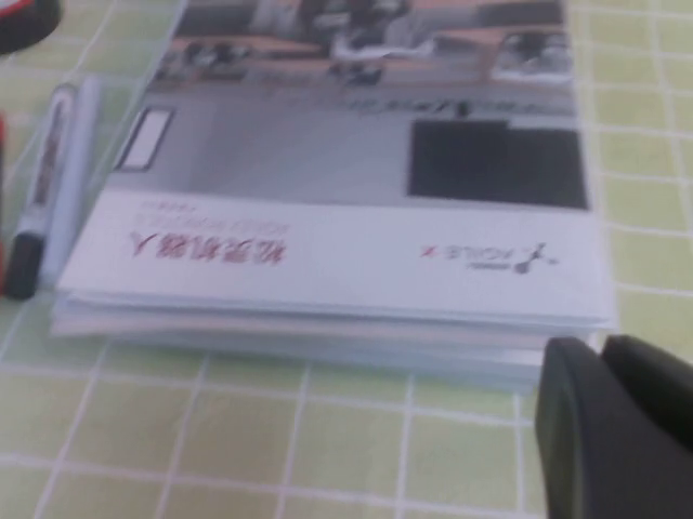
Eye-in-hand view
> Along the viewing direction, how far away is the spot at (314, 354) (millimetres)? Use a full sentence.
In this image, the depth of the spot at (314, 354) is roughly 274 mm.
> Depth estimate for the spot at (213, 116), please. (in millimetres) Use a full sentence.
Seen from the camera, the spot at (213, 116) lies at a depth of 309 mm.
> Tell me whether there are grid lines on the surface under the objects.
Yes, white grid lines.
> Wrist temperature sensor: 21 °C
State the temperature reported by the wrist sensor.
21 °C
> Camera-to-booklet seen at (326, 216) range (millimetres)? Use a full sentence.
Seen from the camera, the booklet seen at (326, 216) lies at a depth of 273 mm.
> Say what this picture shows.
It shows a stack of printed booklets on a grid-lined surface, with pen-like items beside it and a dark gripper part at the lower right.
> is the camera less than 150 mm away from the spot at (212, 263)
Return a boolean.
False
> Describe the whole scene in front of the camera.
A stack of printed booklets or brochures lies on a pale yellow-green surface marked with a white grid. Two slim pen-like items, one with a black end, lie to the left of the stack, and parts of a red object and a dark object show at the left edge. A dark gripper part is visible at the lower right.
